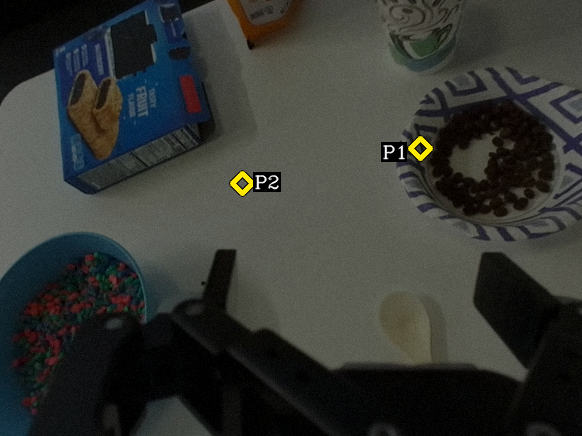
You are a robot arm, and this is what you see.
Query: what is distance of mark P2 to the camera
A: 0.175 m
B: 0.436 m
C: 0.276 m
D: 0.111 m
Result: B
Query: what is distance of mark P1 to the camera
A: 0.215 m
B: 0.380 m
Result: B
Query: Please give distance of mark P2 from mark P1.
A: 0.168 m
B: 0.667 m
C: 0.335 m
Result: A
